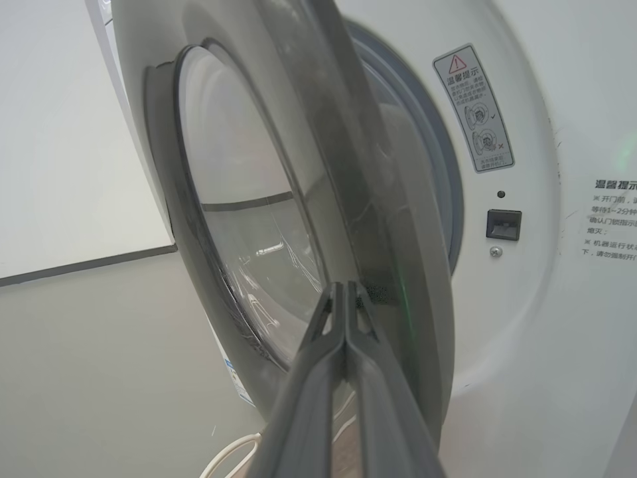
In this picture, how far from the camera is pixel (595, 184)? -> 0.191 m.
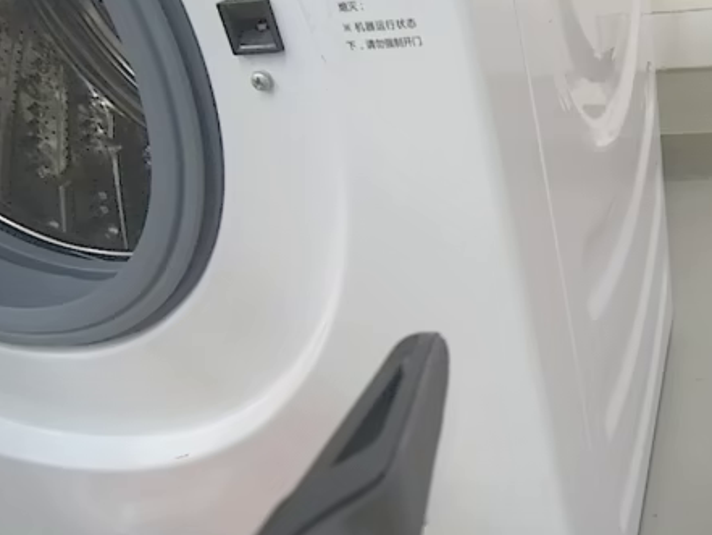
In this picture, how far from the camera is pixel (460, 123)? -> 0.316 m.
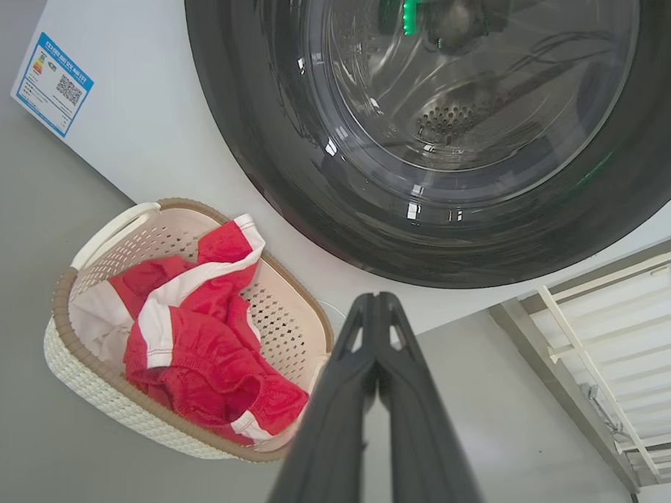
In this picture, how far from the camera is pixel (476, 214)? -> 0.433 m.
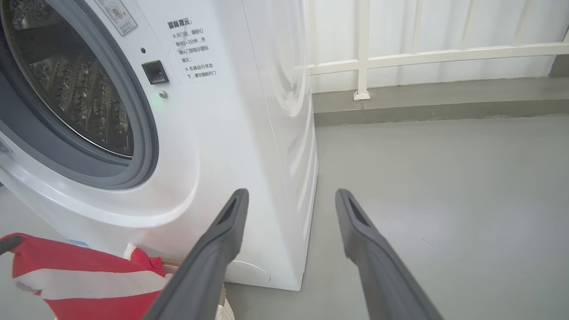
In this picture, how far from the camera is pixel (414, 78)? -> 1.190 m.
